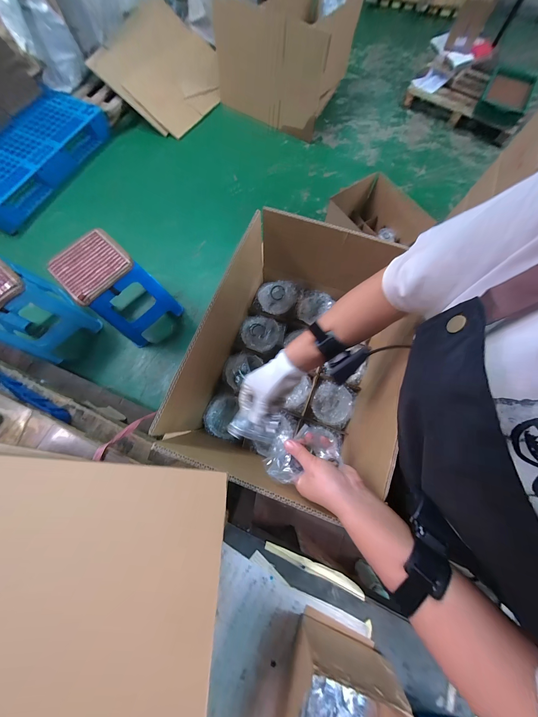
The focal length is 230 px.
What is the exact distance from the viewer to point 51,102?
5.401 feet

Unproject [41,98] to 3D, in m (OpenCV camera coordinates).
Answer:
(-1.633, -1.869, 1.647)

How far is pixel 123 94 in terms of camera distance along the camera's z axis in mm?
1666

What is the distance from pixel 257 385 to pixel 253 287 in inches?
13.82

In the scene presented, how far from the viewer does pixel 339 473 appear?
0.310m

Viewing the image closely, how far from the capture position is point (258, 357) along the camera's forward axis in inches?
22.49

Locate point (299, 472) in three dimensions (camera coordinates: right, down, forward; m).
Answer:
(0.045, 0.169, 0.338)

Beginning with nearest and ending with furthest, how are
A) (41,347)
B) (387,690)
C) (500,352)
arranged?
(500,352), (387,690), (41,347)

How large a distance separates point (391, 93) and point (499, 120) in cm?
80.2

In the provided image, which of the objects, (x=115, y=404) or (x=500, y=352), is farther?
(x=115, y=404)

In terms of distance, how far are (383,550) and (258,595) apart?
28.3 centimetres

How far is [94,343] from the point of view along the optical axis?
4.421 ft

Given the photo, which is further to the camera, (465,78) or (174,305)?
(465,78)

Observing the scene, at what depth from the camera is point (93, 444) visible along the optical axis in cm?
47.2

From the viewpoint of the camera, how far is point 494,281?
0.201 metres

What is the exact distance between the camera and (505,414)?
0.157m

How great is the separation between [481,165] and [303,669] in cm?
262.6

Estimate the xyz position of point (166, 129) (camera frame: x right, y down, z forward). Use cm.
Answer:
(-81.5, -181.6, 181.6)

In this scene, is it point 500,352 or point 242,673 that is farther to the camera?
point 242,673

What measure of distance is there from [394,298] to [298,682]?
58.8 centimetres

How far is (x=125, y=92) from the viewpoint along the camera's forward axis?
1.657 m

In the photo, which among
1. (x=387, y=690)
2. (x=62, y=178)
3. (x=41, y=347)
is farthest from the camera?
(x=62, y=178)

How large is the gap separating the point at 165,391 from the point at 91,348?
1.762 ft
